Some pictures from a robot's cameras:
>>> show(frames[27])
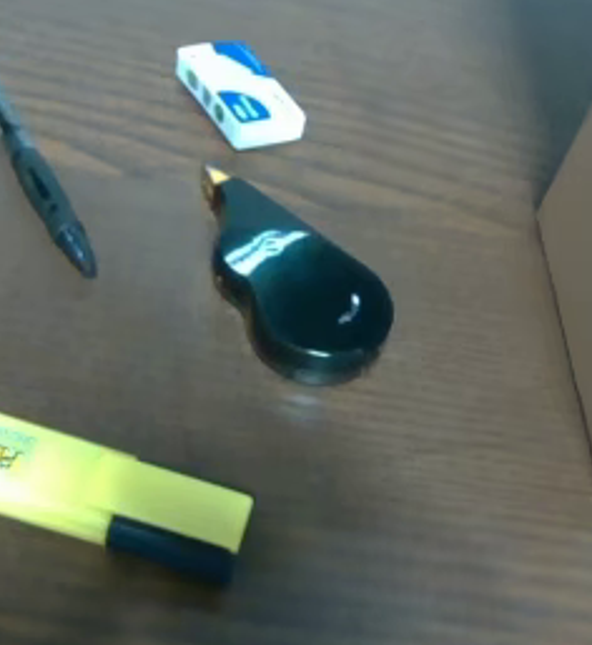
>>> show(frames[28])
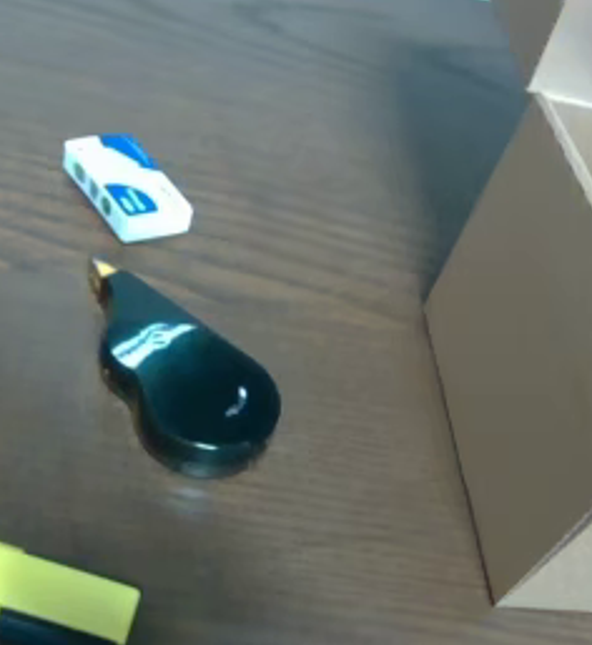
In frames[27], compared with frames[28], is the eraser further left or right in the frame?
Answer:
right
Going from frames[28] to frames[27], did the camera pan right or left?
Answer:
left
